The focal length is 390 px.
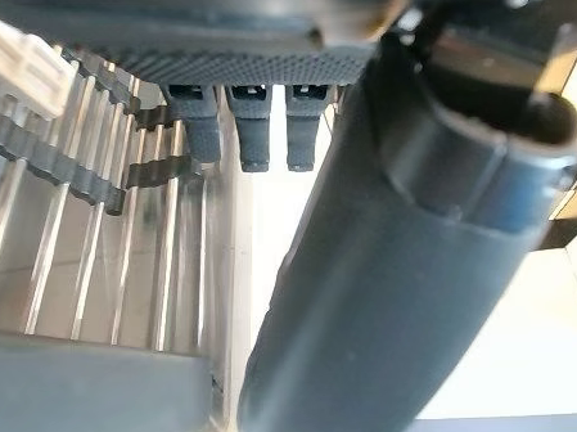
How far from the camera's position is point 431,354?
0.07m

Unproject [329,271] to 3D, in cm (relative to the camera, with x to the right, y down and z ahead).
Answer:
(0.7, 0.9, 6.5)

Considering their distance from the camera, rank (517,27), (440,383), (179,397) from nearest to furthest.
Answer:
(517,27), (440,383), (179,397)

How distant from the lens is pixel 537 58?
0.170 feet

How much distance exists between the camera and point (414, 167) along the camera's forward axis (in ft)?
0.17

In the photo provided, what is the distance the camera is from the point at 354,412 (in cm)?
7.6

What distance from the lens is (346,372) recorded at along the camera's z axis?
0.234 ft

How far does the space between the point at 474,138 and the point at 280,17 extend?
3.1 centimetres

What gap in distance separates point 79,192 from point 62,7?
0.755 ft

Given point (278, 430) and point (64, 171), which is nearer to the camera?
point (278, 430)

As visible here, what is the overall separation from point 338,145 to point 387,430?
56mm

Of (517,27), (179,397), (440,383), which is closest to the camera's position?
(517,27)

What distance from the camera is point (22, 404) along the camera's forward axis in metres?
0.12

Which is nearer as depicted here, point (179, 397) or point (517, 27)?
point (517, 27)

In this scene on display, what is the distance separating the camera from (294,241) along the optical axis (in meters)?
0.07

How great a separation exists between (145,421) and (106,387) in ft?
0.10

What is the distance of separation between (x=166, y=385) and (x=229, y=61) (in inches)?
6.59

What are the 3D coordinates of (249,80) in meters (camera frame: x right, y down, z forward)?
(-0.008, -0.029, 0.082)

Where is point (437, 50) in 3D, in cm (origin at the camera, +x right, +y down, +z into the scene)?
(2.1, -2.3, 5.3)

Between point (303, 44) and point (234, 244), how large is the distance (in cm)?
24.3

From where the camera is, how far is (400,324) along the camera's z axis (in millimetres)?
64

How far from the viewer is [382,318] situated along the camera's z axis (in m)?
0.06

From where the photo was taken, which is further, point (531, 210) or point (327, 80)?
point (327, 80)
